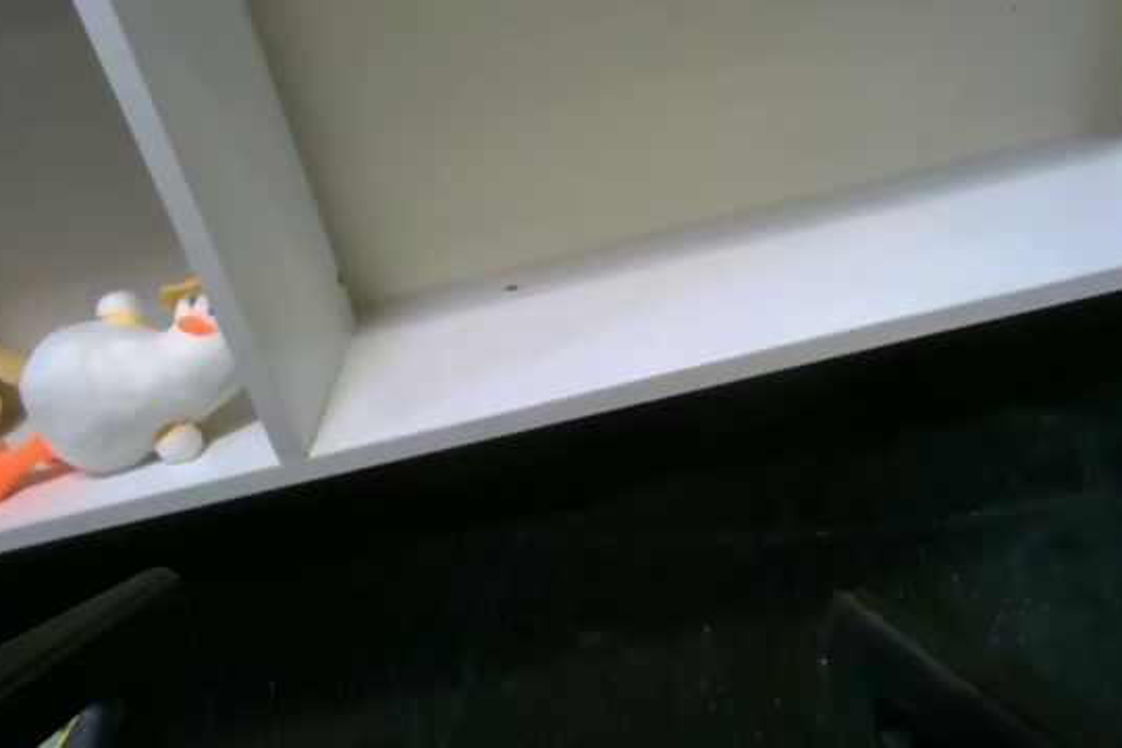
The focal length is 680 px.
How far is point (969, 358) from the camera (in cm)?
42.8
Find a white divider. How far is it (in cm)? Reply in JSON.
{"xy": [177, 48], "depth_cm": 27.7}
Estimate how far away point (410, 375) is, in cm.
37.4
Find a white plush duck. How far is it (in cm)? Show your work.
Pixel: (123, 385)
Endpoints: (67, 326), (101, 471)
Apparent span = sqrt((101 - 67)^2 + (471 - 326)^2) = 149 px
Physical span ≈ 7.4 cm
Depth = focal length * physical span / apparent span = 680 * 7.4 / 149 = 33.8 cm
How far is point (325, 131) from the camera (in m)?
0.432
